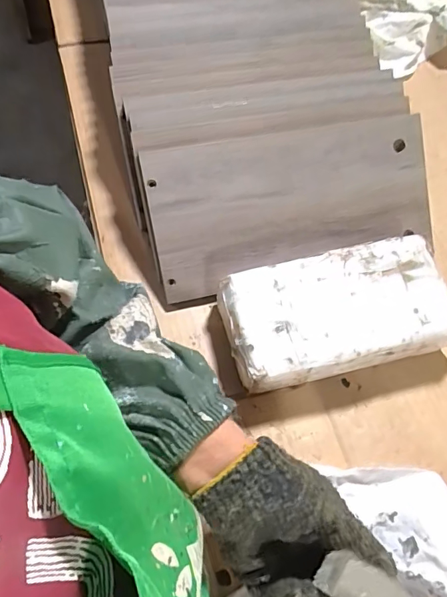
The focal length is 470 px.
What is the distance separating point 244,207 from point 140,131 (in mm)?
124

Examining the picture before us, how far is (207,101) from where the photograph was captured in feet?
1.542

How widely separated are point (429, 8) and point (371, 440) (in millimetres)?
563

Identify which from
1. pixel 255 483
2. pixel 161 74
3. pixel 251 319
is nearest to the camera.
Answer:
pixel 255 483

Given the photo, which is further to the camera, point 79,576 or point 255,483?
point 255,483

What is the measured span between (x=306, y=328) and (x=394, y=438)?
0.135 metres

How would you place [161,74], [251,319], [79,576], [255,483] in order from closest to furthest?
[79,576] < [255,483] < [251,319] < [161,74]

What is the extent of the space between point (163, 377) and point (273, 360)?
11.7 cm

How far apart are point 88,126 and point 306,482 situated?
473mm

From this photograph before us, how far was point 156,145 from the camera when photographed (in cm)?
44.6

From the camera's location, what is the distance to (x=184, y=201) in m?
0.449

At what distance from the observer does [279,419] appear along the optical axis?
428 mm

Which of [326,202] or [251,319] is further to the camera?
[326,202]

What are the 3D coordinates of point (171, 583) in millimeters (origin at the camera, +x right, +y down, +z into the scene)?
(-25, 134, 220)

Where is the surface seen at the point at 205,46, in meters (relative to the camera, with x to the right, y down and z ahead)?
(-0.020, -0.270, 0.499)

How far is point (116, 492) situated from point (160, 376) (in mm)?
109

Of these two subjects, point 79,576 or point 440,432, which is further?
point 440,432

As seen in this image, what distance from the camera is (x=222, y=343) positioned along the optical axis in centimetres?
45.5

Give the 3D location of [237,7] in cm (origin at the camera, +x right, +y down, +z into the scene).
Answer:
(1.6, -33.2, 53.1)

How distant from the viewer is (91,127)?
0.565 m

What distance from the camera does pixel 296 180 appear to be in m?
0.470

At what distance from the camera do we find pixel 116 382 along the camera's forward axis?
1.003 ft

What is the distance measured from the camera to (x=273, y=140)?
46.6cm
